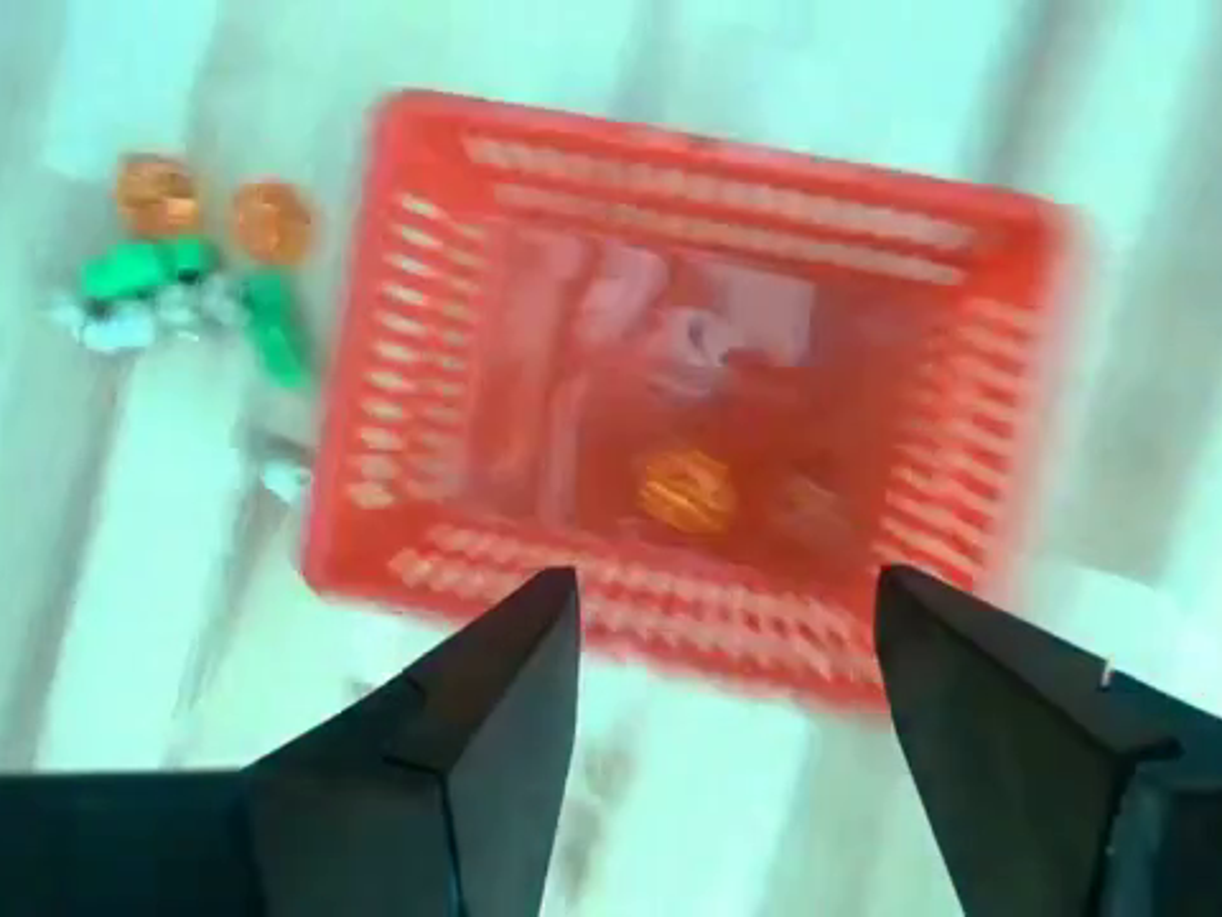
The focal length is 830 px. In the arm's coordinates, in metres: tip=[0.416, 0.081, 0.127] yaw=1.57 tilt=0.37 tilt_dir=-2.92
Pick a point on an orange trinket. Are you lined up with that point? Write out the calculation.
Orange trinket: pixel (686, 490)
Where the gripper would land: (737, 522)
Error right in the image ≈ -0.014 m
Error up in the image ≈ 0.009 m
Image right, in the arm's axes = (cos(yaw), sin(yaw)) = (cos(1.57), sin(1.57)) = (0.001, 1.000)
Image up, in the arm's axes = (-sin(yaw), cos(yaw)) = (-1.000, 0.001)
Move = error right × image right + error up × image up = -0.014 × (0.001, 1.000) + 0.009 × (-1.000, 0.001) = (-0.009, -0.014) m
Goal = tip + move = (0.416, 0.081) + (-0.009, -0.014) = (0.407, 0.067) m
Distance to move = √((-0.009)² + (-0.014)²) = 0.017 m
Lined up (within 0.02 m)? 0.017 < 0.02, so yes
